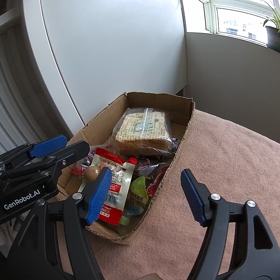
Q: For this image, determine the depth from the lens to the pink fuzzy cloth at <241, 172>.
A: I'd estimate 17.2 cm.
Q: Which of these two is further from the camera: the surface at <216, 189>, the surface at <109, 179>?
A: The surface at <216, 189> is further.
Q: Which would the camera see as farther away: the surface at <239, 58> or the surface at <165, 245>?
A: The surface at <239, 58>, by depth.
